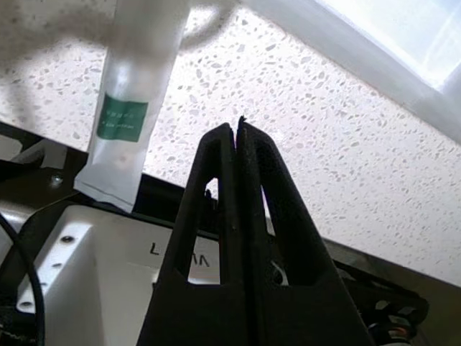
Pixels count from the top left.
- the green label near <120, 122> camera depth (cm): 26.7
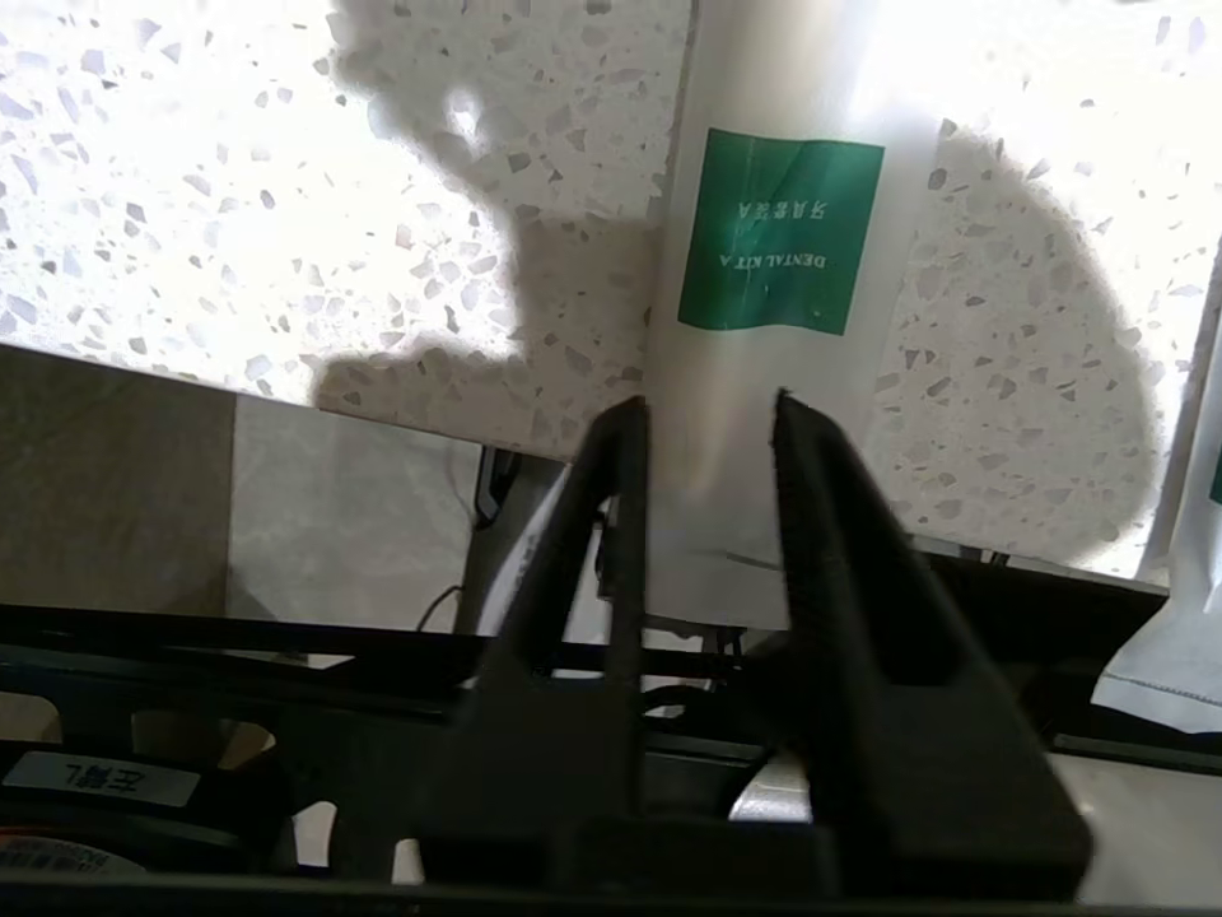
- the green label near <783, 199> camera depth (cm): 12.1
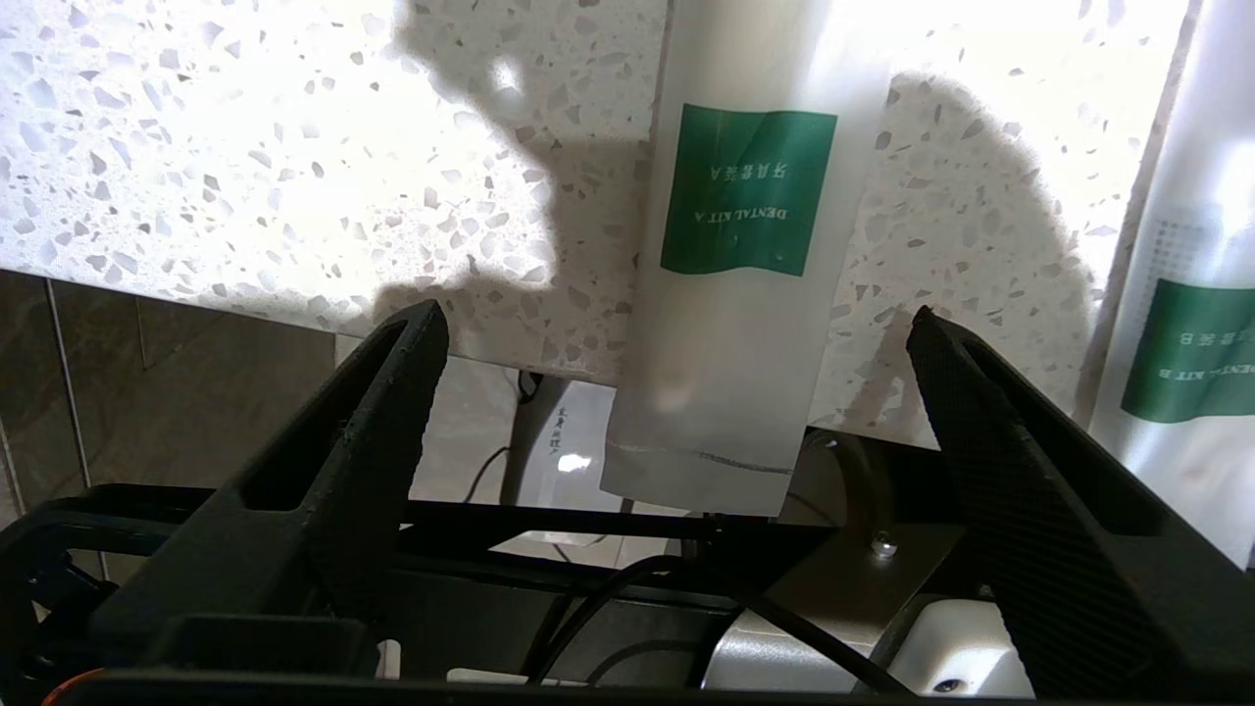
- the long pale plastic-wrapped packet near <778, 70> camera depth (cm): 11.0
